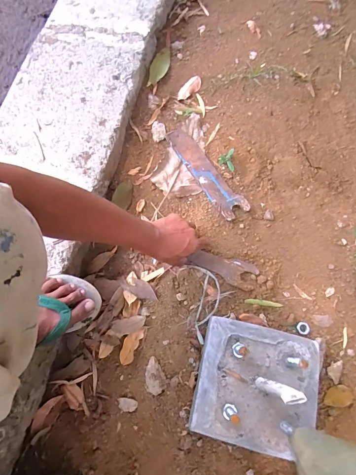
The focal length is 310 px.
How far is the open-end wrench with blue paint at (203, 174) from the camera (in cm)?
69.2
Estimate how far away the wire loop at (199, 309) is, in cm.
63.1
